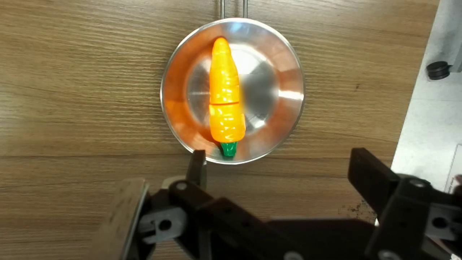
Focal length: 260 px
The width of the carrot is 1.2 in.
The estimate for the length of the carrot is 4.6 in.
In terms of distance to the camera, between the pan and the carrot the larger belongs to the pan.
